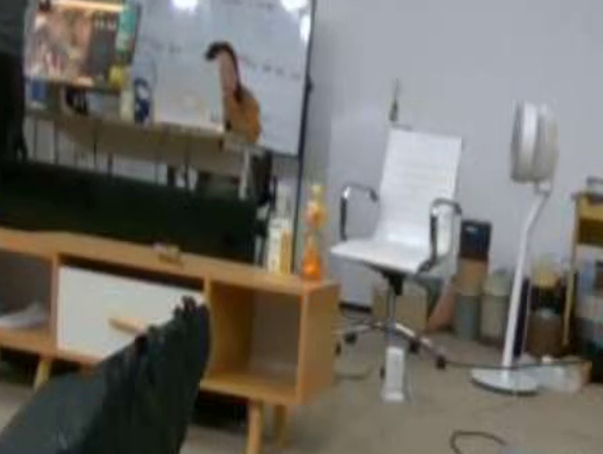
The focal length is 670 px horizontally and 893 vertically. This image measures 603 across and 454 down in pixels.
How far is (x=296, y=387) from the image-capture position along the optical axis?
1883mm

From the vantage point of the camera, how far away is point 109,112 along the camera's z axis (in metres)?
3.500

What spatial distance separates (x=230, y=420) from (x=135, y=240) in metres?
0.523

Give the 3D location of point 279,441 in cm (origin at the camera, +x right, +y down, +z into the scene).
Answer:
(-6.1, 48.8, 203.0)

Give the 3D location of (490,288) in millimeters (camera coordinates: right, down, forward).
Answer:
(1199, 283, 4072)

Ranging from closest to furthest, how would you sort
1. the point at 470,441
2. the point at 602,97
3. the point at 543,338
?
the point at 470,441, the point at 543,338, the point at 602,97

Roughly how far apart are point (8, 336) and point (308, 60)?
3256mm

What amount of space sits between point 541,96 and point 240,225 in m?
3.095

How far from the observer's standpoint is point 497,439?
7.324ft

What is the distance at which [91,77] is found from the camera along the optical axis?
3.557 metres

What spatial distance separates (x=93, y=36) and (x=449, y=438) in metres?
2.410

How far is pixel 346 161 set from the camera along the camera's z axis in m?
5.022

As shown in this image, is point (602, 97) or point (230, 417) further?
point (602, 97)

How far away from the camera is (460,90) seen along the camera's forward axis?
474.3 cm

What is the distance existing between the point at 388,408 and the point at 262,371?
0.690 metres

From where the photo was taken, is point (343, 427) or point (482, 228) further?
point (482, 228)

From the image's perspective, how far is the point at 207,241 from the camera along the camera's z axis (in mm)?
2186

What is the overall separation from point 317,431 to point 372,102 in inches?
121.14

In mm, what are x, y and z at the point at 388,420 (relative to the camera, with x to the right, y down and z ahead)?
(317, 523, 2356)

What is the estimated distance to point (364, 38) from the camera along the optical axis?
16.318 ft

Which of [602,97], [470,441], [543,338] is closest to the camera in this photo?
[470,441]

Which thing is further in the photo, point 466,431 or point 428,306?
point 428,306

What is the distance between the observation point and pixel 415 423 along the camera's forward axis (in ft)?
7.683
